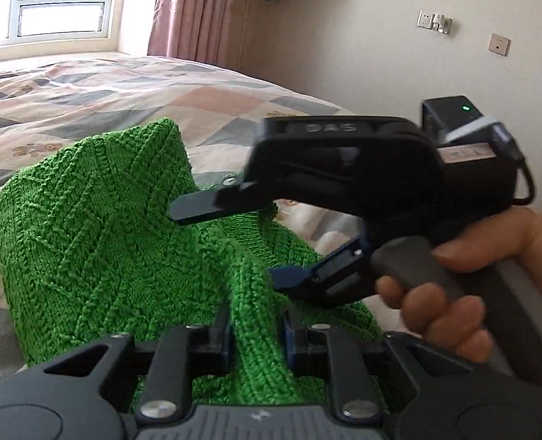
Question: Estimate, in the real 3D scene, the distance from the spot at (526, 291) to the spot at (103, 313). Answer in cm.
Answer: 21.7 centimetres

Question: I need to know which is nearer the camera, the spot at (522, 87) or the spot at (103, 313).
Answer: the spot at (103, 313)

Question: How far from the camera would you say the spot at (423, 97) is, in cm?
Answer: 151.4 centimetres

